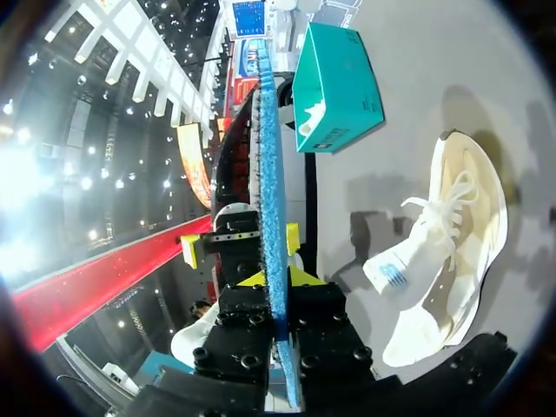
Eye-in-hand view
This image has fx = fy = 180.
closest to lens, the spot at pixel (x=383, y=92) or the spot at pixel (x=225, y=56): spot at pixel (x=383, y=92)
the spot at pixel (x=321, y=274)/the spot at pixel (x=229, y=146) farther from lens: spot at pixel (x=229, y=146)
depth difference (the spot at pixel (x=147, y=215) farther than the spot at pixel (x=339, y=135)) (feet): 13.8
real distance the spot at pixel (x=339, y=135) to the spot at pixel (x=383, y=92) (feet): 0.6
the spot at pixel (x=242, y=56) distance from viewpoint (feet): 17.7
